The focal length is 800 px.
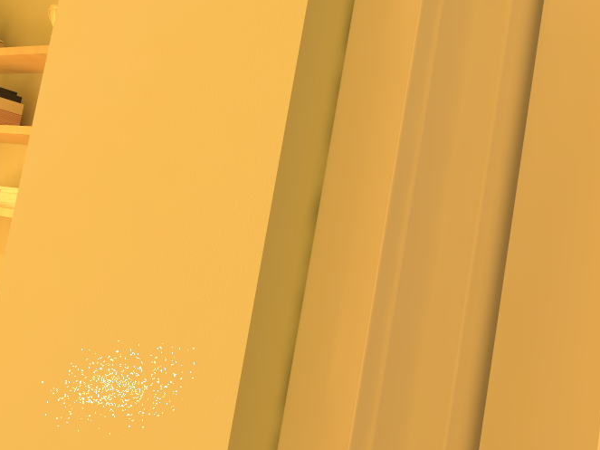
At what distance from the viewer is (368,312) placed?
0.63 metres

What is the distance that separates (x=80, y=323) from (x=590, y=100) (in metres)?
0.50

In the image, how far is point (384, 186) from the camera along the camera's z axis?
2.11 feet

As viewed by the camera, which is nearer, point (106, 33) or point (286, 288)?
point (286, 288)

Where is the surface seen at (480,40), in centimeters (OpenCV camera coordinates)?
(16, -16, 71)

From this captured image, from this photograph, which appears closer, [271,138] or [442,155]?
[271,138]

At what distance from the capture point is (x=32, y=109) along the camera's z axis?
14.4ft

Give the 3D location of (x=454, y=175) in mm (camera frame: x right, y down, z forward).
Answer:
(136, -44, 701)

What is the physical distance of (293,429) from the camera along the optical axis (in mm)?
660

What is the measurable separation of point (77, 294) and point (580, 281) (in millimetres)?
450

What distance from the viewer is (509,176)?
2.36ft

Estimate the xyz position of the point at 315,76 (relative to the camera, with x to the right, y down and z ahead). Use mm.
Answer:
(13, -123, 660)

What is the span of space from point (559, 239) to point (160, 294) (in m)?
0.34

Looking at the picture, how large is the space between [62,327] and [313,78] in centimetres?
33

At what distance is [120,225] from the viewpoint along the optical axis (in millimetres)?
735

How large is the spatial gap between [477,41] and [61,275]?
0.44 meters

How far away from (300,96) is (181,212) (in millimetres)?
145

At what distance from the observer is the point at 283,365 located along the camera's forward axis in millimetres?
666

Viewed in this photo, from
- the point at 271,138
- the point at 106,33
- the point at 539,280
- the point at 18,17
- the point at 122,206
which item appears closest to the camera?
the point at 271,138

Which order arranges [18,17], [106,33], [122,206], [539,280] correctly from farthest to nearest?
[18,17] → [106,33] → [122,206] → [539,280]

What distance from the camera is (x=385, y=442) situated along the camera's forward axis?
2.16 ft

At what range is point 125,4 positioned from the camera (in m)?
0.78

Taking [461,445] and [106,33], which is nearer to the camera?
[461,445]
